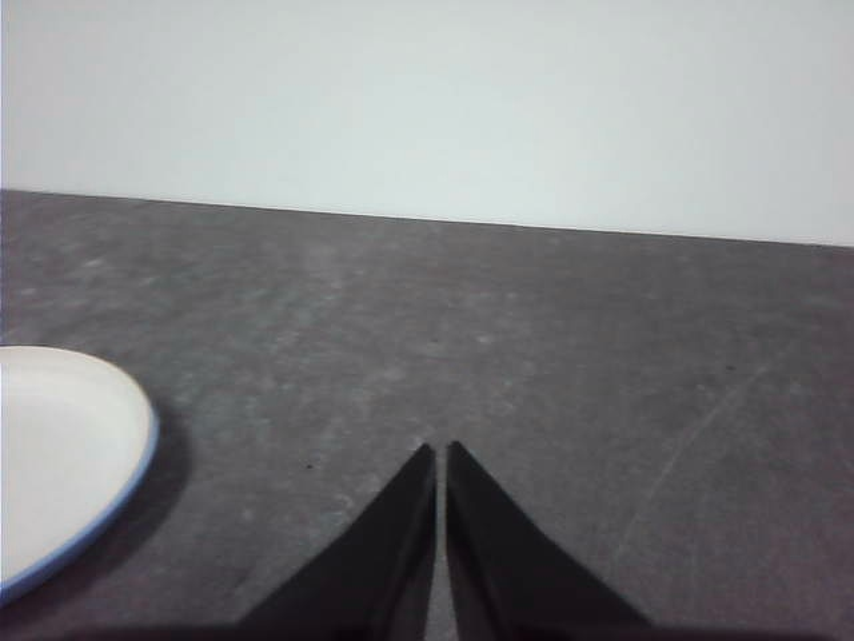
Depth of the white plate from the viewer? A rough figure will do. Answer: The range from the camera to the white plate is 0.37 m.
